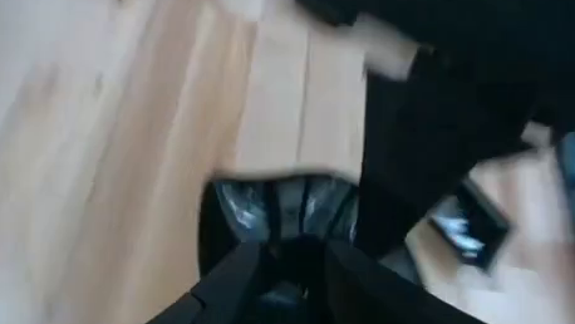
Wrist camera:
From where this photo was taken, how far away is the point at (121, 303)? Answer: ~0.200 m
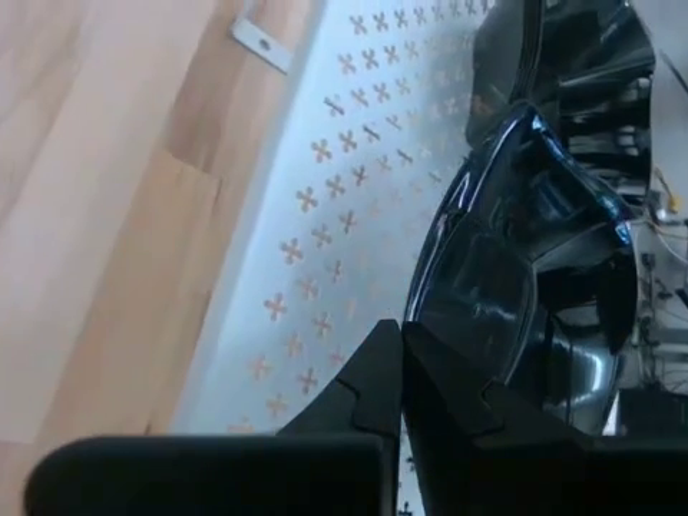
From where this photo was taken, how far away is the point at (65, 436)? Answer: ~0.211 m
